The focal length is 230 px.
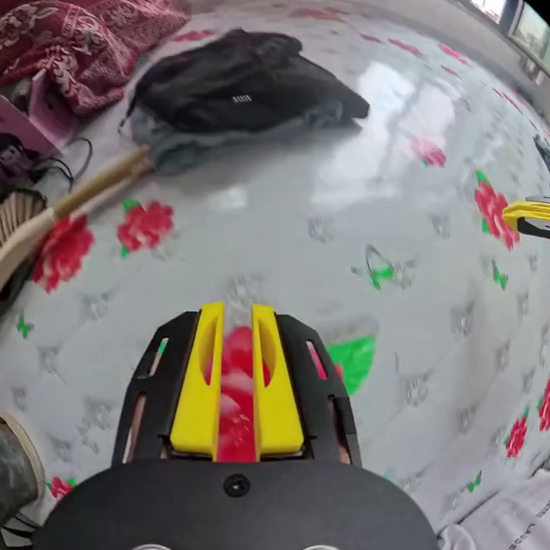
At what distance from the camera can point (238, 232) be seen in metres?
0.258

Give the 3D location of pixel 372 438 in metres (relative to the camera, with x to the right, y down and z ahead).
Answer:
(0.112, 0.169, 0.198)

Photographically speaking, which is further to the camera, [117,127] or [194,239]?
[117,127]

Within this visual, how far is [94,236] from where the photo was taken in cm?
24.9

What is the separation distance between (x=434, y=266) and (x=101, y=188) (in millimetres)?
445

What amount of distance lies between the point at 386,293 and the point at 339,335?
0.075m

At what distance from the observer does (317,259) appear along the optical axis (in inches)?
9.94

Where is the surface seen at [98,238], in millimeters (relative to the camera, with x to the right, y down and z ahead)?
(-231, -56, 248)

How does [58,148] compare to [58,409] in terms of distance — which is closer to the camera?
[58,409]

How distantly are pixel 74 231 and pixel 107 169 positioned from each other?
0.336ft

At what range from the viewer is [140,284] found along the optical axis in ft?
0.765

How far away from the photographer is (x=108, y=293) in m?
0.228

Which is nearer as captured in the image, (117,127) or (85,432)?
(85,432)

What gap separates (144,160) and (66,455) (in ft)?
1.388

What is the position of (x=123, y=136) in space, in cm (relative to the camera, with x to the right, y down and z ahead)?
(-25.2, -25.6, 31.2)

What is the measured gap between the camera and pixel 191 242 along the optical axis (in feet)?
0.824

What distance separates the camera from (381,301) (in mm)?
243

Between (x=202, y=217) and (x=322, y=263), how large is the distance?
14.8 cm

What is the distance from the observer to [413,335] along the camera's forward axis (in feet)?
0.768

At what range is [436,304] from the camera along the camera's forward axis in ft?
0.811

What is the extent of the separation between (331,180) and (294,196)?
59 mm
